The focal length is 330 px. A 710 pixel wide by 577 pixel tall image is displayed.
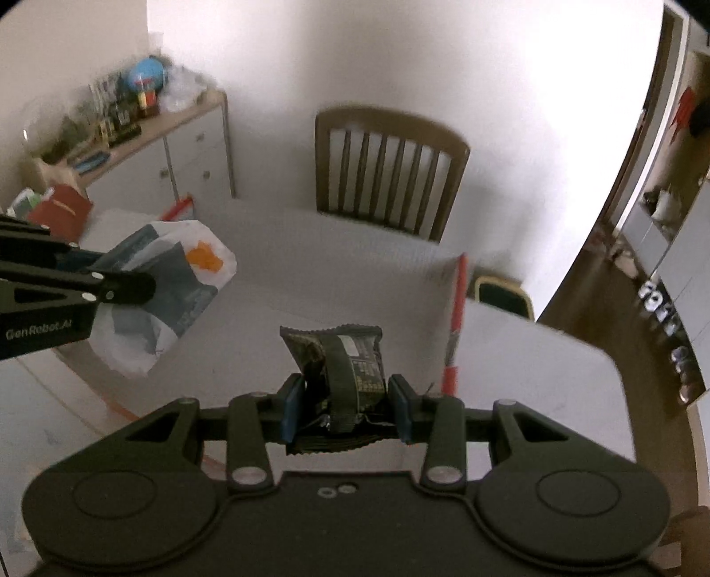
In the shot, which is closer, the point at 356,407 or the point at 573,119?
the point at 356,407

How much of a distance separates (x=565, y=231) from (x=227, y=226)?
1072 millimetres

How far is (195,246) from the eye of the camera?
19.5 centimetres

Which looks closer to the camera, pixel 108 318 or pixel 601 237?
pixel 108 318

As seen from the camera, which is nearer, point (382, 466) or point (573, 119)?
point (382, 466)

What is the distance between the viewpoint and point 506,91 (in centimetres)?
69.3

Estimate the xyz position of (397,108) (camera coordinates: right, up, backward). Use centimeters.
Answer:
(14.5, 56.2, -82.9)

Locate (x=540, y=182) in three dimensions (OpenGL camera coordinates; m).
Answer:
(0.599, 0.373, -0.849)

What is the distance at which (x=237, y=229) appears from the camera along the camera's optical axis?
0.320 metres

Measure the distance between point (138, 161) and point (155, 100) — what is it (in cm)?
34.8

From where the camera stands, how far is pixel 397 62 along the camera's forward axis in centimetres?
72.8

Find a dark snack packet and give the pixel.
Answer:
(351, 360)

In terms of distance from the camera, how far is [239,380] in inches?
11.31

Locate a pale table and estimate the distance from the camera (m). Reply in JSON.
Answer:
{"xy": [533, 377], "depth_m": 0.311}

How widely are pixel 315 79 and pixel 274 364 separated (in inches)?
34.98

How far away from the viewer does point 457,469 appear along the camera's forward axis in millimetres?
58

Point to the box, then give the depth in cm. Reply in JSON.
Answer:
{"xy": [337, 249], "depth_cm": 30.2}

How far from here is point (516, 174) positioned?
2.833ft

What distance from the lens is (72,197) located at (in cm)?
40.7

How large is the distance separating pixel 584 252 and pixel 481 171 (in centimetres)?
164.7
